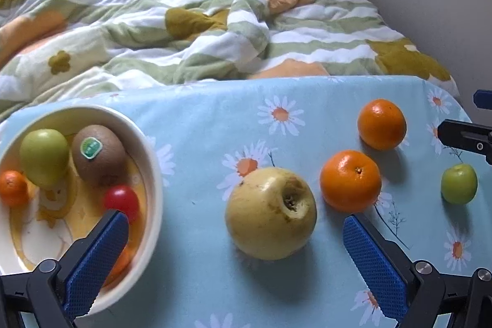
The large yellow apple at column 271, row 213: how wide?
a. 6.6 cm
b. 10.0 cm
a. 6.6 cm
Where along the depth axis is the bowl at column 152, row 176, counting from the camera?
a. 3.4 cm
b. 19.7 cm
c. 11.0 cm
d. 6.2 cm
b. 19.7 cm
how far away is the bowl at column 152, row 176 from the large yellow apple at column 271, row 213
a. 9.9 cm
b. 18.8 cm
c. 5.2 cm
a. 9.9 cm
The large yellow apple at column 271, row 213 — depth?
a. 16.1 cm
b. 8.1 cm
a. 16.1 cm
